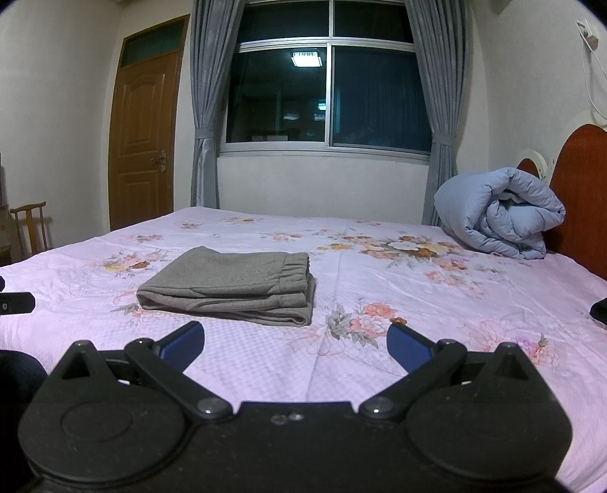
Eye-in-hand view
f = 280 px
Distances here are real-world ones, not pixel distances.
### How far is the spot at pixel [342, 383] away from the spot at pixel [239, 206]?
roughly 1.90 m

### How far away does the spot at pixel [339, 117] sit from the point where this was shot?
1.85 m or so.

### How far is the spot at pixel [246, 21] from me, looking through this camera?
It's roughly 1.69 m from the lens.

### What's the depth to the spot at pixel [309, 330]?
It's roughly 0.41 m from the lens.

